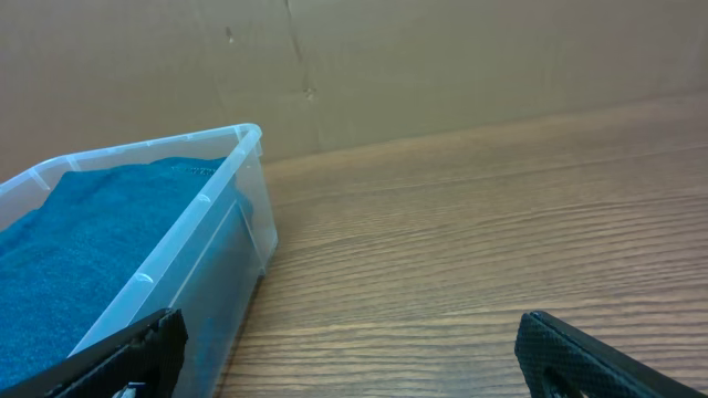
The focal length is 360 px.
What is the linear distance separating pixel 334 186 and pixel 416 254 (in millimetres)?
195

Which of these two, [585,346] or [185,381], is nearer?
[585,346]

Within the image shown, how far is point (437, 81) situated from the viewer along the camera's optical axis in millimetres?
594

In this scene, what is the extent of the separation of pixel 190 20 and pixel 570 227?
598mm

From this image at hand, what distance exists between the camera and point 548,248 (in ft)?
1.097

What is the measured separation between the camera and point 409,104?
614 mm

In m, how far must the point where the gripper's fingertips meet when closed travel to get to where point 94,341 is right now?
0.131

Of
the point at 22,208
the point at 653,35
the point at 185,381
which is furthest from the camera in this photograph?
the point at 653,35

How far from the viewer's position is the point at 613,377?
62 millimetres

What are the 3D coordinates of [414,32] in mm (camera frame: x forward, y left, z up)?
(559, -99, 258)

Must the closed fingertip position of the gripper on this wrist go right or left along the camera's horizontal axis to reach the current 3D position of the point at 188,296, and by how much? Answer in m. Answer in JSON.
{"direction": "left", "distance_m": 0.107}

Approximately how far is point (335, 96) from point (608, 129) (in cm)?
41.2

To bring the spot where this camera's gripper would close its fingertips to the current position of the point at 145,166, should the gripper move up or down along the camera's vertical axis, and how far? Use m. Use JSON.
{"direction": "up", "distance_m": 0.067}

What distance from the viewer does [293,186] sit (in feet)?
1.789

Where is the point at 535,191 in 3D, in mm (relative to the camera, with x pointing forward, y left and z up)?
(412, -213, 7)

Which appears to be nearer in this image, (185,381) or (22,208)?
(185,381)

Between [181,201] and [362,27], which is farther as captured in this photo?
[362,27]

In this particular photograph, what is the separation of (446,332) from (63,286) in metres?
0.263

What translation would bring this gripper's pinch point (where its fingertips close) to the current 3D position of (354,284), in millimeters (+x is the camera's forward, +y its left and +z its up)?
(251, -4, -49)

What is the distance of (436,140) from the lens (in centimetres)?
58.3

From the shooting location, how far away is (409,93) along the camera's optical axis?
1.983ft

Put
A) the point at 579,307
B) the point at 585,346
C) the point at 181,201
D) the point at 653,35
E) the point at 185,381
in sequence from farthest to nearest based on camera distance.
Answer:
the point at 653,35
the point at 181,201
the point at 579,307
the point at 185,381
the point at 585,346

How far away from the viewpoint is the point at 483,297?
11.85 inches

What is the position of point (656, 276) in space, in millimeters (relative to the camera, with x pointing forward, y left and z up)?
(284, -244, -63)

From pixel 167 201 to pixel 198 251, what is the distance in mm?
88

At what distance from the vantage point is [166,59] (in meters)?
0.588

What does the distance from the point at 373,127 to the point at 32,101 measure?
1.975 ft
